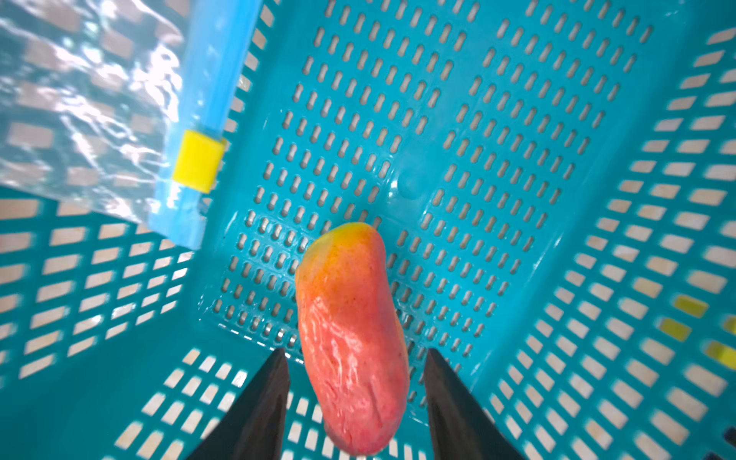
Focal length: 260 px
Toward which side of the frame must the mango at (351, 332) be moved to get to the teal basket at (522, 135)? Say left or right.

Right

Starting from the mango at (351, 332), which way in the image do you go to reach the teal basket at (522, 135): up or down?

Up

